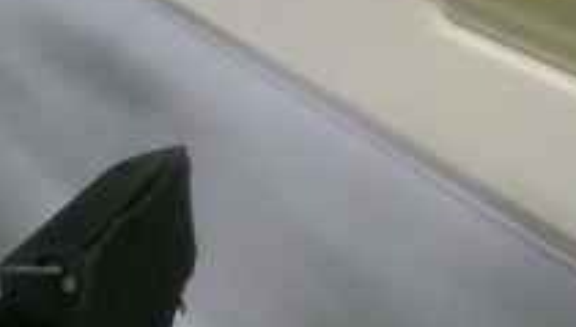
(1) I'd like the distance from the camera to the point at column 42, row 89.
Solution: It's 27.2 cm away.
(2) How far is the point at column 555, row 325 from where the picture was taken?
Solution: Somewhere near 16.3 cm.
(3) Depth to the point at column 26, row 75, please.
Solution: Its depth is about 28.1 cm.
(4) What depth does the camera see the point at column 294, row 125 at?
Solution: The point at column 294, row 125 sits about 23.0 cm away.
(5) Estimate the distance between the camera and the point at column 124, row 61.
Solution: That's 27.4 cm.
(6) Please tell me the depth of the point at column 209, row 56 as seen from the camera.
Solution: I'd say 26.5 cm.
